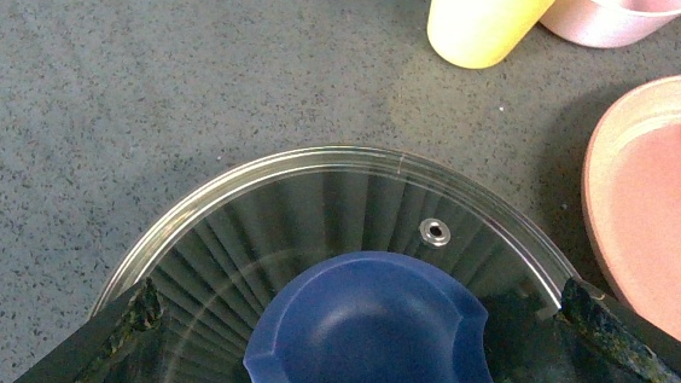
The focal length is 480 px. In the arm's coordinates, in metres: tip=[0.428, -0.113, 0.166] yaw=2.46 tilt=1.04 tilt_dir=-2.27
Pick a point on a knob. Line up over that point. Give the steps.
Knob: at (382, 370)
Going straight down, the gripper lands at: (346, 294)
Error right in the image: about 0.008 m
Error up in the image: about -0.015 m
Image right, in the arm's axes = (cos(yaw), sin(yaw)) = (cos(2.46), sin(2.46)) = (-0.777, 0.630)
Image up, in the arm's axes = (-sin(yaw), cos(yaw)) = (-0.630, -0.777)
Move = error right * image right + error up * image up = 0.008 * (-0.777, 0.630) + (-0.015) * (-0.630, -0.777) = (0.003, 0.017) m
New position = tip + move = (0.428, -0.113) + (0.003, 0.017) = (0.431, -0.096) m
Distance to move = sqrt(0.003^2 + 0.017^2) = 0.017 m
Lined up to begin with (within 0.02 m)? 0.017 < 0.02, so yes
